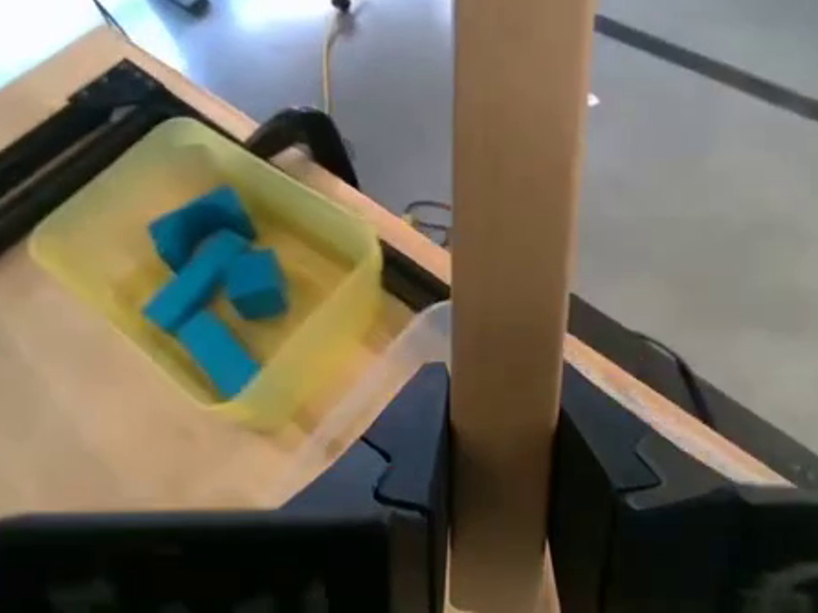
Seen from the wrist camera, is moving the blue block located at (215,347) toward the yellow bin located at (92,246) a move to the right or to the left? left
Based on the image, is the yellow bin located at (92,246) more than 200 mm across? No.
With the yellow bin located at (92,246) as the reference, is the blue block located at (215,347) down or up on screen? down
